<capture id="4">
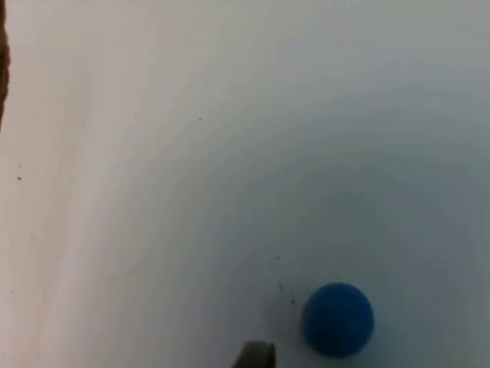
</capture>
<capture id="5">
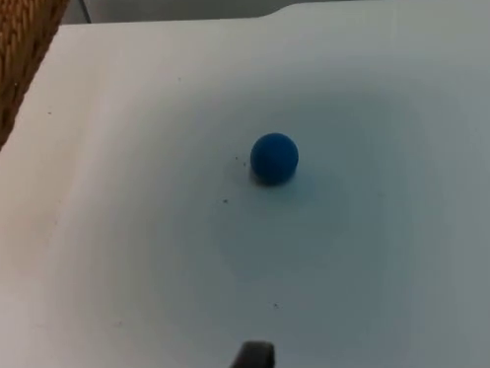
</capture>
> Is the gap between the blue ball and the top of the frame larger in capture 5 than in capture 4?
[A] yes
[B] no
[B] no
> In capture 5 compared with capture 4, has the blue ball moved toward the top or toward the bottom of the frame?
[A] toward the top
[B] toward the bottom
[A] toward the top
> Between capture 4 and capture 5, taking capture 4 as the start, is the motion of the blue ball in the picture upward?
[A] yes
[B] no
[A] yes
